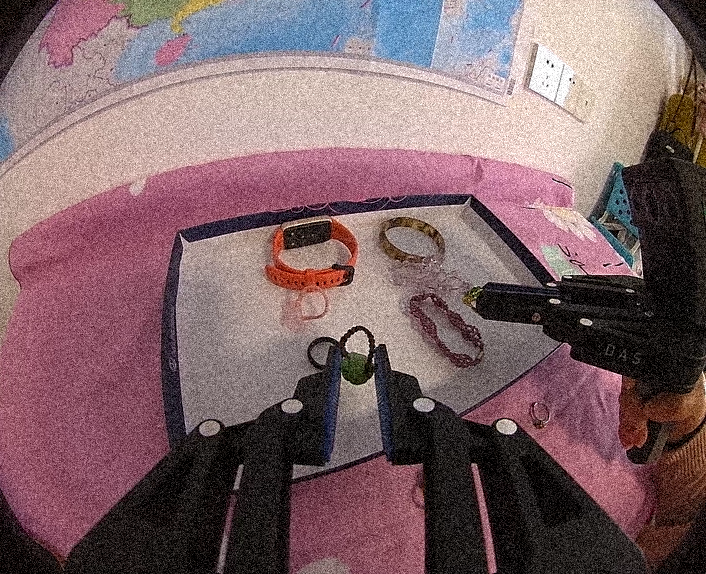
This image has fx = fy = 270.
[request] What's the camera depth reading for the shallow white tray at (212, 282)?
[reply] 18.6 cm
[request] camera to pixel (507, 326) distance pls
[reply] 19.5 cm
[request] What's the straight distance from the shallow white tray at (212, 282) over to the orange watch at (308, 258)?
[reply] 8.0 cm
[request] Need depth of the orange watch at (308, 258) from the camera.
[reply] 21.5 cm
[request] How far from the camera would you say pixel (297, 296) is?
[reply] 18.8 cm
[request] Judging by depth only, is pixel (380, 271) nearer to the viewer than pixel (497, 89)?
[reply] yes
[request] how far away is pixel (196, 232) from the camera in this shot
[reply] 18.7 cm
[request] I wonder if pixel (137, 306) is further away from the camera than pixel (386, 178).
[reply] no
